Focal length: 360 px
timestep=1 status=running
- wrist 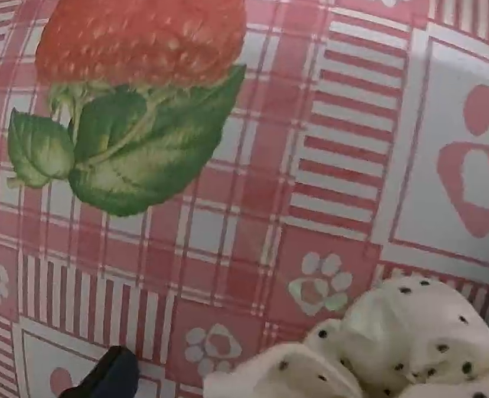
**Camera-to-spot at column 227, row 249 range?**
104 mm

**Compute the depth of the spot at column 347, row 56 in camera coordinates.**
97 mm

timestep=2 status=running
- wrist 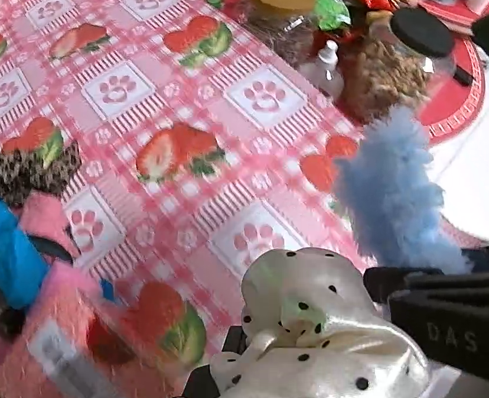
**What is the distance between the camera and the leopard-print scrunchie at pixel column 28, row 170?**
293 mm

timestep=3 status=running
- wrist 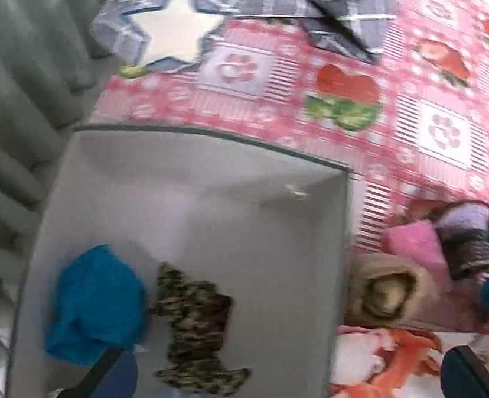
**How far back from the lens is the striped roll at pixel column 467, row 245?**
273 mm

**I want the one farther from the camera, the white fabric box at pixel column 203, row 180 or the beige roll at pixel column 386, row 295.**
the white fabric box

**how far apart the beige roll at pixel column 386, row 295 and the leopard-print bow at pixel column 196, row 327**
135 mm

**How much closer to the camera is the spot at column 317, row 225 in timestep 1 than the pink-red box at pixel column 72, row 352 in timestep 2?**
51 mm

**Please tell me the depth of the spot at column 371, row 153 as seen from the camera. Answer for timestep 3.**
353 mm

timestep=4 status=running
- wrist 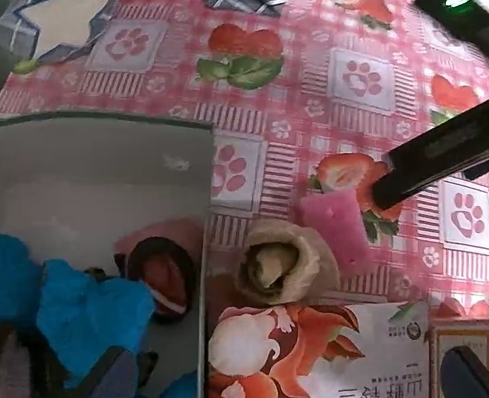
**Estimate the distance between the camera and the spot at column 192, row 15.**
360 mm

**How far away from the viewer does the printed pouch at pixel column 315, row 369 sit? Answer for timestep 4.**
199 mm

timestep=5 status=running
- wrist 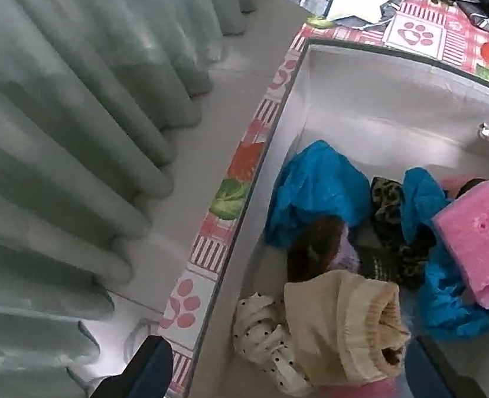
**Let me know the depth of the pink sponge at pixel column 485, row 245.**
183 mm

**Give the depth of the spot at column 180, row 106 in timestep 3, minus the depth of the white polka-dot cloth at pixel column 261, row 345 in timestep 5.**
130 mm

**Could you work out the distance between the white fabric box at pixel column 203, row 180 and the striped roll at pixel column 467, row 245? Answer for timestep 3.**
236 mm

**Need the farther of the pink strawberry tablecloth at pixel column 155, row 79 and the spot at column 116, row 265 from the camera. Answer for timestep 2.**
the pink strawberry tablecloth at pixel column 155, row 79

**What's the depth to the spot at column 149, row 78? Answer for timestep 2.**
413 mm

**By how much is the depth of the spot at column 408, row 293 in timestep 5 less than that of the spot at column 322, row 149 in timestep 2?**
147 mm

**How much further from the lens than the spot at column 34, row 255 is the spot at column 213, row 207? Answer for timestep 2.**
104 mm

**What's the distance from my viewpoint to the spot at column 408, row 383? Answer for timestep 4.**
200 mm

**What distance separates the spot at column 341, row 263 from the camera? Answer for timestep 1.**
100 mm

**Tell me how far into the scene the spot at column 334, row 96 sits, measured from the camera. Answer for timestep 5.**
319 mm

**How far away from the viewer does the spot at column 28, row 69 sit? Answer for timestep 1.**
111 mm

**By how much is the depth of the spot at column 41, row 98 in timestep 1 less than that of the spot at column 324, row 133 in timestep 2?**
280 mm

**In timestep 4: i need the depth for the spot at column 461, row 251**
299 mm

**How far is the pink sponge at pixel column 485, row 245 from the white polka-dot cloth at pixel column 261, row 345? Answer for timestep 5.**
161 mm

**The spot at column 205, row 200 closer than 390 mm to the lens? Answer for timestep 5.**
no

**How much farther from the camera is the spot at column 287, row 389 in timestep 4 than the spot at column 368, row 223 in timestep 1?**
95 mm

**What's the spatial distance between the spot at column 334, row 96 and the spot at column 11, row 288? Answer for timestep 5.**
620 mm

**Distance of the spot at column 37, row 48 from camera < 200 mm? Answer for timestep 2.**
no

